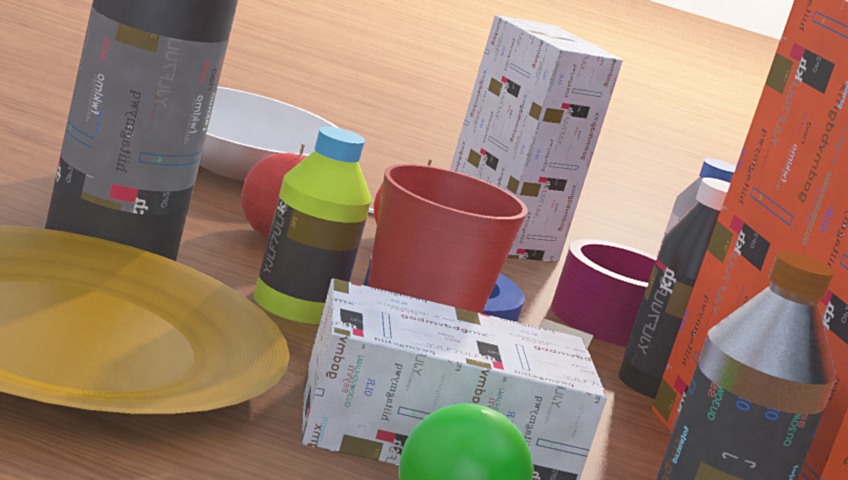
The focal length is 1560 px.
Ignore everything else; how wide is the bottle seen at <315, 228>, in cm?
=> 5.7
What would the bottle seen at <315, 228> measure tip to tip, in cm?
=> 12.5
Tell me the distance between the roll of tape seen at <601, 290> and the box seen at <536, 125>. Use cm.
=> 16.2
